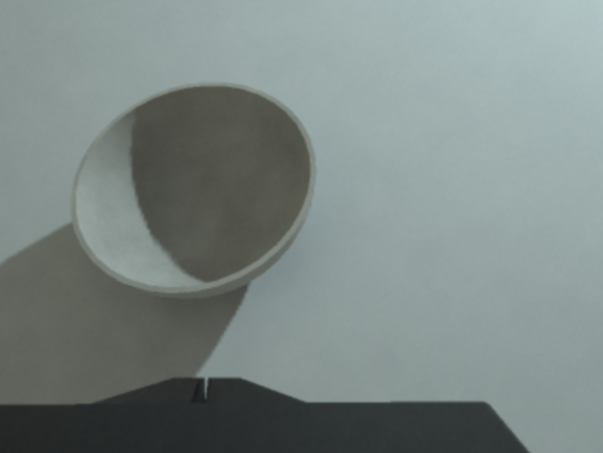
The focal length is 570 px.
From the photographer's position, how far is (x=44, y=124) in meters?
0.403

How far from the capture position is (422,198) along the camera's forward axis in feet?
1.133

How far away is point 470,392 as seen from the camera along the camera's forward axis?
11.46 inches

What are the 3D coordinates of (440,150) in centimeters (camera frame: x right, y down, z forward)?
(8.6, -4.8, 36.1)

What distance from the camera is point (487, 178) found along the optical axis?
348 mm

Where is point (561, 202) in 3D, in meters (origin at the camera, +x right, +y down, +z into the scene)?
(0.146, -0.014, 0.337)

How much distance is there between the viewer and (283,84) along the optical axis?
400mm

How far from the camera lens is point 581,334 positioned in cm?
30.1

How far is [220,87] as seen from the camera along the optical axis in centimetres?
33.3

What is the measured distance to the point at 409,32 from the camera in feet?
1.355

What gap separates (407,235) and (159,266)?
0.475ft
